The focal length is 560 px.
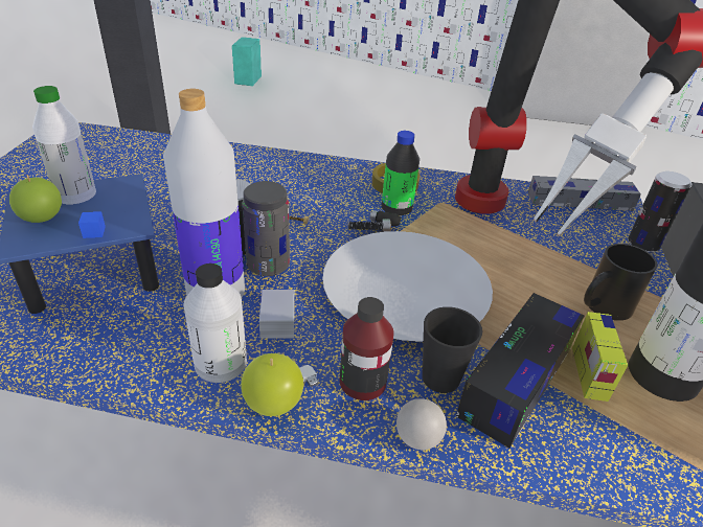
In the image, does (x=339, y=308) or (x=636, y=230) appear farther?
(x=636, y=230)

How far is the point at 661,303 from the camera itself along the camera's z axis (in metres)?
0.712

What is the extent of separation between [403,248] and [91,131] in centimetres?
78.7

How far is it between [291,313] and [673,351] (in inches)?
18.92

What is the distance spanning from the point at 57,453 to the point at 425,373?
104.2cm

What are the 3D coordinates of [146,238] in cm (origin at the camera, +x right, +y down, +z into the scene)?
(-28.8, -3.5, 77.8)

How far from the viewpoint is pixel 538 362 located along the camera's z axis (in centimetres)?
68.4

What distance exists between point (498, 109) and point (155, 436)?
1.085 metres

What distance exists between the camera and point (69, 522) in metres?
1.190

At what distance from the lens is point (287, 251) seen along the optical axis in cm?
87.4

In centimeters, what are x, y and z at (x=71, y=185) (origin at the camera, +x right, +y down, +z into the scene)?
(-41.0, -11.4, 80.7)

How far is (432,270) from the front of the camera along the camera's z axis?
36.00 inches

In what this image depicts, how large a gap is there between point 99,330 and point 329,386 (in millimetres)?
333

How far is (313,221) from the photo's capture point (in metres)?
1.013

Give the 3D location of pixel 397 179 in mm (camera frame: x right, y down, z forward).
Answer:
(80, -149, 997)

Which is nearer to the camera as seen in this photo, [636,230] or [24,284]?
[24,284]

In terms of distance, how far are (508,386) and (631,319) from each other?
31.8 cm

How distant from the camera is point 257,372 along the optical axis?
25.46 inches

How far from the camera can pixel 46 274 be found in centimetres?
85.7

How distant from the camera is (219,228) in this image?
2.412 ft
